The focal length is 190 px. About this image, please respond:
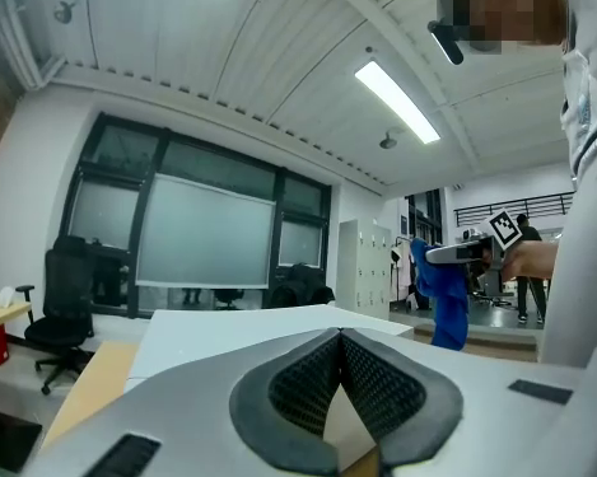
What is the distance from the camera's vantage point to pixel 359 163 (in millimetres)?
3019

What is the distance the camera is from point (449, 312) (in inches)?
10.56

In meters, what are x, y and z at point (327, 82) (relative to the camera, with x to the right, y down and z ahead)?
(0.227, -1.551, 1.568)

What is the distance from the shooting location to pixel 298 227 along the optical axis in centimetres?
299.7

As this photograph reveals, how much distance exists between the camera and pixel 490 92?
100.8 centimetres

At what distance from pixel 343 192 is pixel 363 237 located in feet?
2.94

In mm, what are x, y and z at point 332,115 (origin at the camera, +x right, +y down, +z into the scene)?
(363, -1481, 2030)

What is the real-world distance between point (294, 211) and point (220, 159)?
50.69 inches

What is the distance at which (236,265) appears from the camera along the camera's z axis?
99.09 inches

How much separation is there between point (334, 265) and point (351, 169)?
167.9 centimetres

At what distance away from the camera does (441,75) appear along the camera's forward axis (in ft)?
3.65

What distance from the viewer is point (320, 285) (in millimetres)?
1423

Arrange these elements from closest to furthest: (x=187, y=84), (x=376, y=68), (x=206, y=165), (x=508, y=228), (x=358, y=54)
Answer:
(x=508, y=228) → (x=376, y=68) → (x=358, y=54) → (x=187, y=84) → (x=206, y=165)

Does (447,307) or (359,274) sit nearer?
(447,307)

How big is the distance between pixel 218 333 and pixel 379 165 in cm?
339.9

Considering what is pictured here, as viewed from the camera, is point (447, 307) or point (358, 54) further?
point (358, 54)

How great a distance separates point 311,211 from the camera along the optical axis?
10.493ft

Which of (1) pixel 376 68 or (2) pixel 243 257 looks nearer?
(1) pixel 376 68

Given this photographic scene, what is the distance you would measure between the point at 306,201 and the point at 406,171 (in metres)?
1.90

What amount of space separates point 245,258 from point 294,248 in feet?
2.47

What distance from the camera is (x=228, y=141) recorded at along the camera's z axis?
2332 mm

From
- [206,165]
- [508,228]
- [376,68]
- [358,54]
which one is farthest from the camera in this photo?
[206,165]

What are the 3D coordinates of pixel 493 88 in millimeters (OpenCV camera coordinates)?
(1799, -1492, 955)
